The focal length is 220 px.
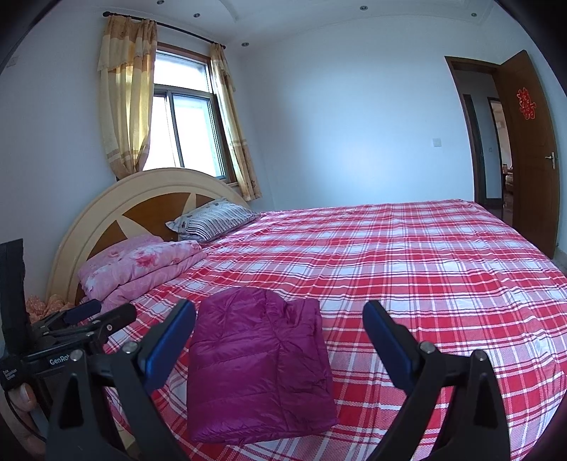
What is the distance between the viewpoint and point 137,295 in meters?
0.696

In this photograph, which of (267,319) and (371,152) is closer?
(267,319)

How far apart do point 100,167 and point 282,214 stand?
132.8cm

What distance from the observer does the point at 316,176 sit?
7.529 feet

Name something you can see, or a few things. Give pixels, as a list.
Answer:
- brown door [532,149]
- window [184,117]
- red paper emblem [527,104]

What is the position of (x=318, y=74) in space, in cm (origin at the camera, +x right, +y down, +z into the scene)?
(45.0, -182.8, 182.3)

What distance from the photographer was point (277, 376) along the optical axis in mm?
248

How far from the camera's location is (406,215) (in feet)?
3.150

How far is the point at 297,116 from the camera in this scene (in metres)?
2.120

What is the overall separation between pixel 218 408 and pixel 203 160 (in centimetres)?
197.1

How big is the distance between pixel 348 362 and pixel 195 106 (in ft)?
7.240

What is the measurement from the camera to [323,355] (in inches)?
11.58

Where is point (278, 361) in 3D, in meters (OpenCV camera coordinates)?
(0.002, 0.166, 0.270)

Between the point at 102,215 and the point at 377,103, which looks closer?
the point at 102,215

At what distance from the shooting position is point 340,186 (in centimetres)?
221.2

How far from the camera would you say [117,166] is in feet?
3.419

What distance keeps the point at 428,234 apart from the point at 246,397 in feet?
2.594

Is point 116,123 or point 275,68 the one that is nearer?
point 116,123
